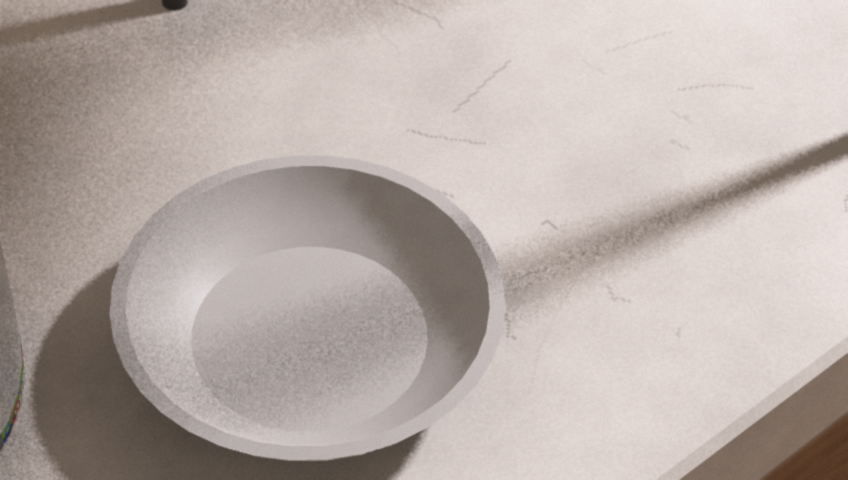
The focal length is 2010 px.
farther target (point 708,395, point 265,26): point 265,26
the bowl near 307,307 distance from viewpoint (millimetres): 397
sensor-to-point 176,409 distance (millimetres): 366
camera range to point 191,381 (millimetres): 383
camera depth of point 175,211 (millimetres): 398
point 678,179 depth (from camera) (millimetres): 428
